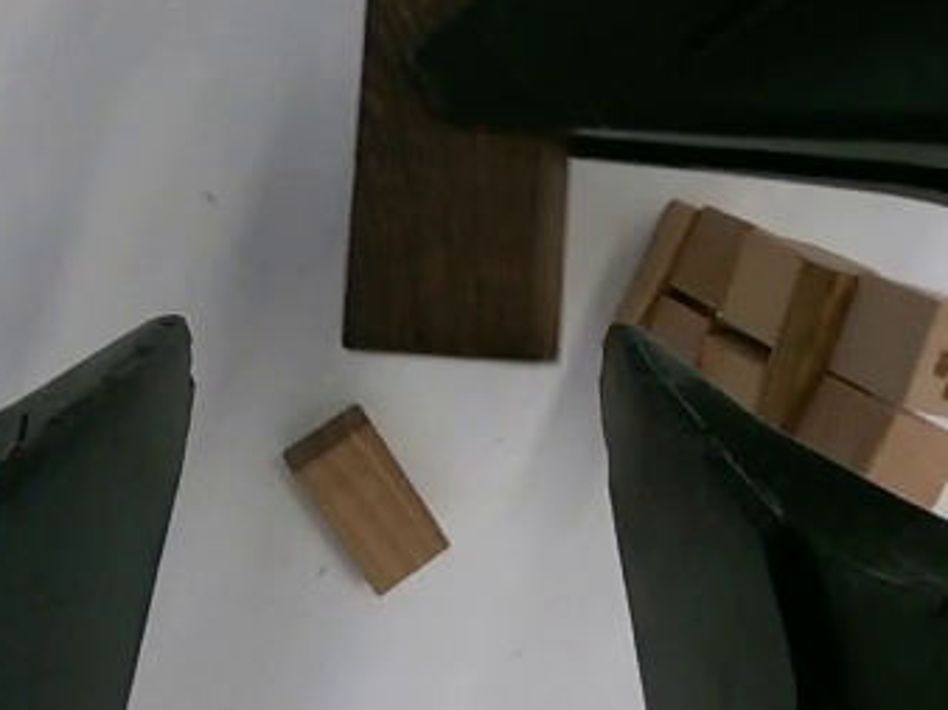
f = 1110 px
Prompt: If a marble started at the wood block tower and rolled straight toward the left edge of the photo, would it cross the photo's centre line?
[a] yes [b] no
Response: [a] yes

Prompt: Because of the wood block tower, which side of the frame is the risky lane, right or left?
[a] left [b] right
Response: [b] right

